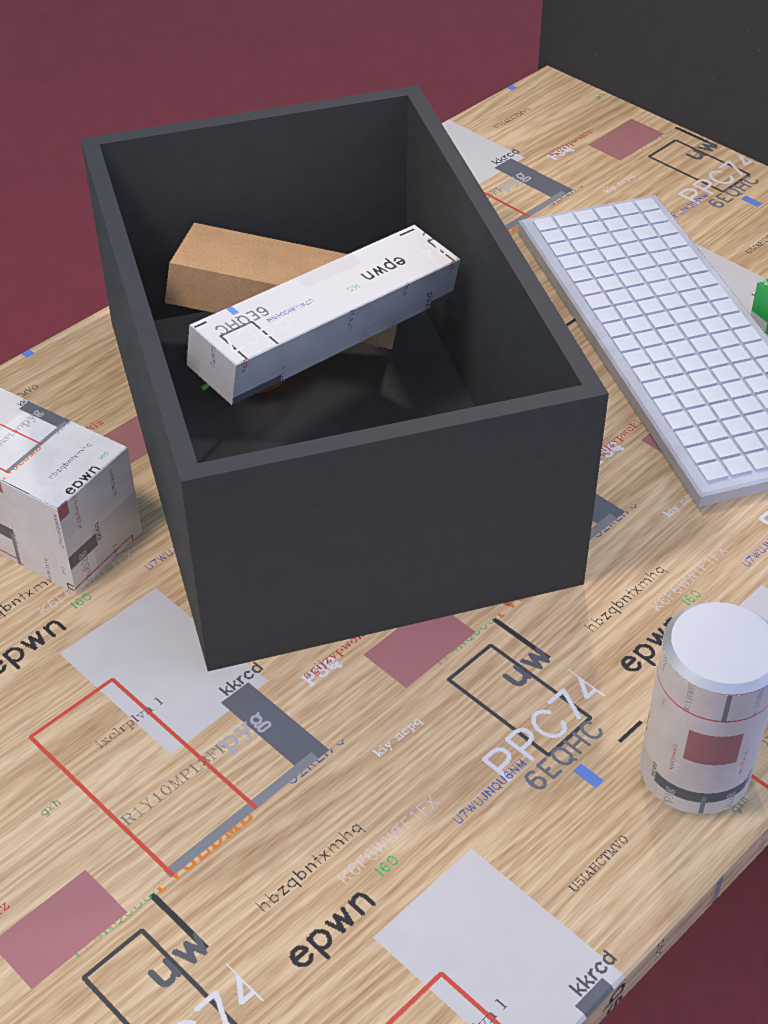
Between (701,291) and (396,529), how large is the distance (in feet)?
1.43

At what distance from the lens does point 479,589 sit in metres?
0.99

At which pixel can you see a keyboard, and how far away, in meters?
[666, 338], 1.183 meters

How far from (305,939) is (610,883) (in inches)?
6.94

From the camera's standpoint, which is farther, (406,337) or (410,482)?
(406,337)

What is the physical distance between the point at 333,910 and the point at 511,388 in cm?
38.7

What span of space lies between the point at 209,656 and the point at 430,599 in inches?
5.83

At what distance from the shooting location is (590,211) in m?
1.31

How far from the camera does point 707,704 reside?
2.683 ft

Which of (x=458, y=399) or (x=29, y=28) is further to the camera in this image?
(x=29, y=28)

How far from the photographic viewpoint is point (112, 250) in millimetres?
1018

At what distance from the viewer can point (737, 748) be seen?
33.28 inches

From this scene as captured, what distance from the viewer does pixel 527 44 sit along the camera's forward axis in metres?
3.03

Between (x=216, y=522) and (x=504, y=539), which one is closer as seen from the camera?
(x=216, y=522)

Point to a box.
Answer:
(320, 313)

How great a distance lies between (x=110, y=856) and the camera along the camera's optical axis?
0.88m

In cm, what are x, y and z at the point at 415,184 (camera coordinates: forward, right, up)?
(118.2, 2.5, 25.6)

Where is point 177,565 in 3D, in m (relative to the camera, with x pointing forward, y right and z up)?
(1.038, -0.142, -0.037)

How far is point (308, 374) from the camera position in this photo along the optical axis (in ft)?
3.86
